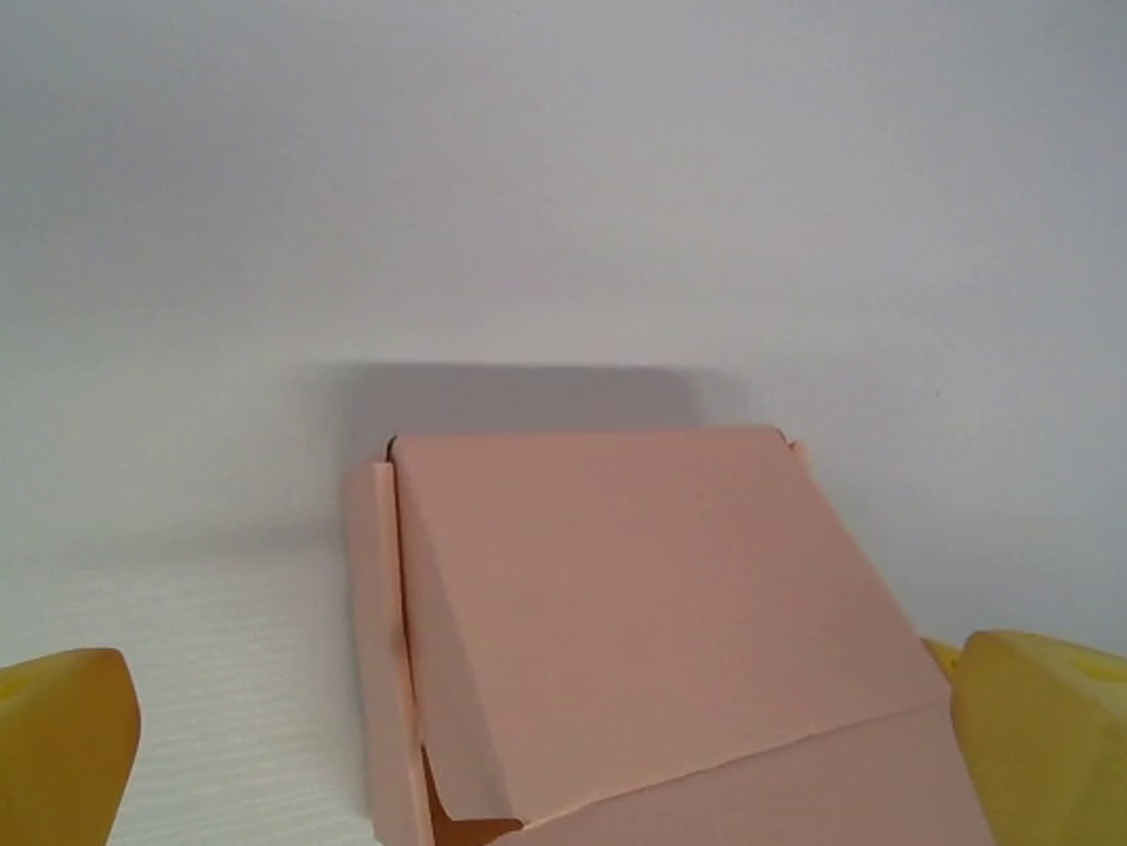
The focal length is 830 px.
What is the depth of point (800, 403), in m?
0.357
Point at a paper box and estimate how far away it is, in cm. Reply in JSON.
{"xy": [774, 701], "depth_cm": 18.9}
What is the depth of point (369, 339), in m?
0.266
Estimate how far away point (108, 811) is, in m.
0.091
